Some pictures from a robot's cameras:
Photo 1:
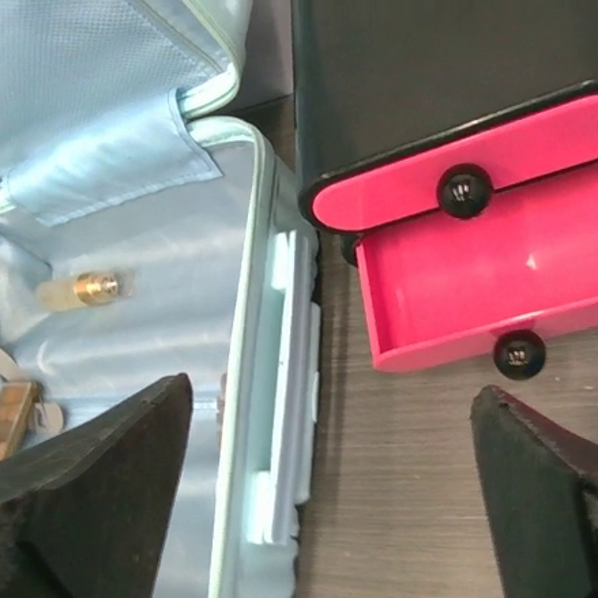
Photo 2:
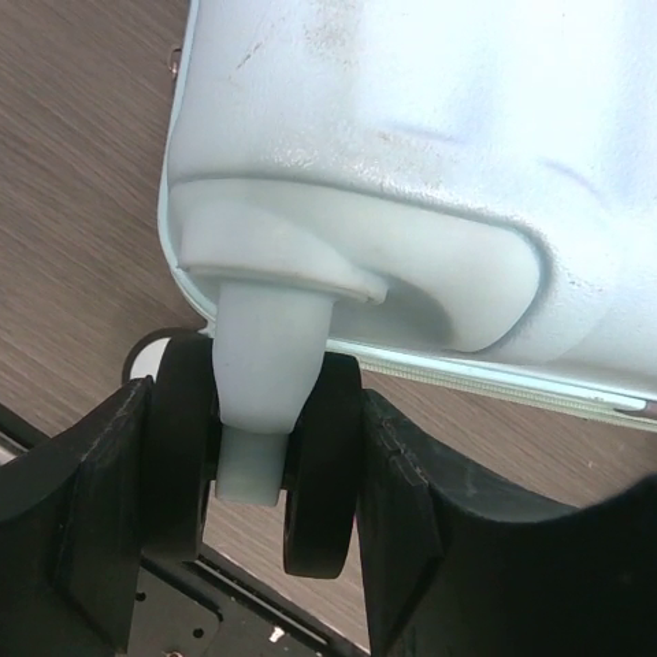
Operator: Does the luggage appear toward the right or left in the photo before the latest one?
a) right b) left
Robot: b
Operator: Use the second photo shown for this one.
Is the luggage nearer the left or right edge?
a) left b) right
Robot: b
